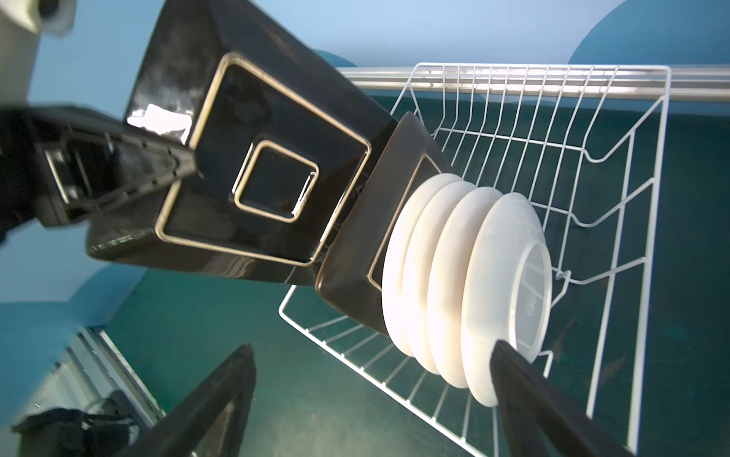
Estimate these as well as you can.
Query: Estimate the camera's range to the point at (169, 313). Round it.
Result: Roughly 0.53 m.
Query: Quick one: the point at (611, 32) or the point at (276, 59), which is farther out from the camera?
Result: It would be the point at (611, 32).
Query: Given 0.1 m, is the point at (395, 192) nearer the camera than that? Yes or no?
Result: No.
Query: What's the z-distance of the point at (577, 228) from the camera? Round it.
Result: Somewhere near 0.36 m.
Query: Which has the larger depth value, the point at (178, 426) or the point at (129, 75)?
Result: That's the point at (129, 75).
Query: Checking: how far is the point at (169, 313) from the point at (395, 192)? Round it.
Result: It comes to 0.56 m.
